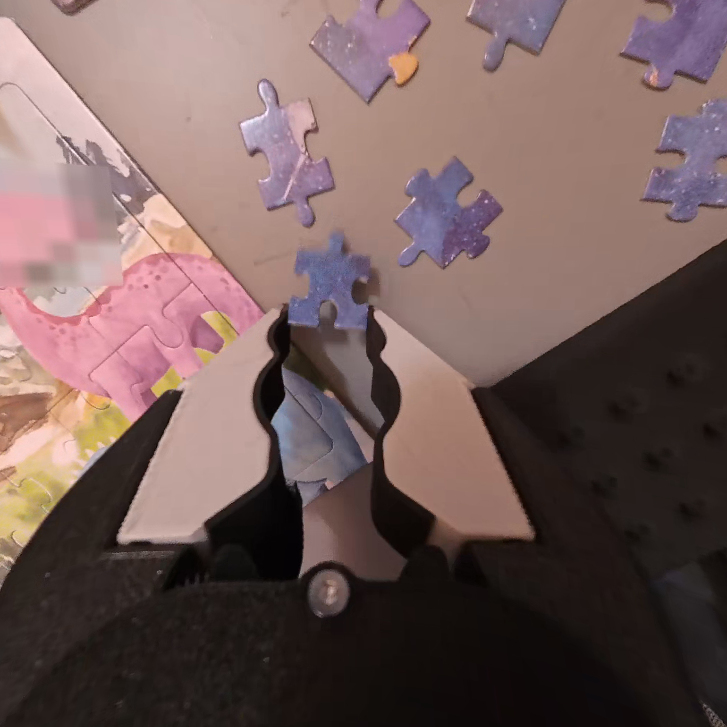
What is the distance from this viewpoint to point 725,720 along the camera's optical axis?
0.201 metres

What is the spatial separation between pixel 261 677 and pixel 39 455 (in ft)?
0.613

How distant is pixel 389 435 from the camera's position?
3.25 inches

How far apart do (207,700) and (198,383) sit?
0.064 meters

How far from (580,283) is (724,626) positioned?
166mm

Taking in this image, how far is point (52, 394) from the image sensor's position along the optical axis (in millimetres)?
159

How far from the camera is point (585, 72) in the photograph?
0.131m

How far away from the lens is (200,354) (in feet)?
0.513

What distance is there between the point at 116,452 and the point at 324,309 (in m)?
0.096

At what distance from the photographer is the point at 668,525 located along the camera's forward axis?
0.527ft

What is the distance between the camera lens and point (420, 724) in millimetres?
43

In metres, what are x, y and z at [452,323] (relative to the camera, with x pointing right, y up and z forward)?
(0.035, 0.017, 0.158)

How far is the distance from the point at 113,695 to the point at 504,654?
0.150 feet

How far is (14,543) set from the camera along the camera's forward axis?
0.183 metres

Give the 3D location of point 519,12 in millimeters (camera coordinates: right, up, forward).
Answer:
(50, 116, 124)

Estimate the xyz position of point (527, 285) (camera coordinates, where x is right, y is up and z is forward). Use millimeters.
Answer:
(63, 32, 154)

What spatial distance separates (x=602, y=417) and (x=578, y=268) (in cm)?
5.7

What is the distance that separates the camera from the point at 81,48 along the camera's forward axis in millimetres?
120
